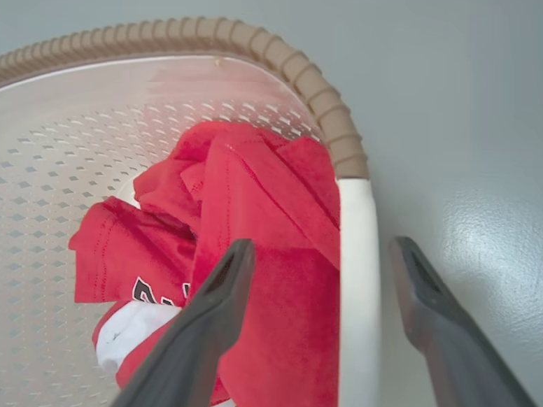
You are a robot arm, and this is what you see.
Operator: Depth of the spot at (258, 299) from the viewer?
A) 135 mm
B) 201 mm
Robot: A)
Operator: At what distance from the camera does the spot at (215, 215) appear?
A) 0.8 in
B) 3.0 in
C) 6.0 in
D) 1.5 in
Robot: C)
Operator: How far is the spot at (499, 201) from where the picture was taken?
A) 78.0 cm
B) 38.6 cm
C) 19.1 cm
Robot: C)
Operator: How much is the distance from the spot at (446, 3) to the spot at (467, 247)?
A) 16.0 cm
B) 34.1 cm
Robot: A)
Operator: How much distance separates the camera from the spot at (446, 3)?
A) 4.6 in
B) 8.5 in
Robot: B)
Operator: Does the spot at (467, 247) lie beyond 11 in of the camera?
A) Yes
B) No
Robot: B)
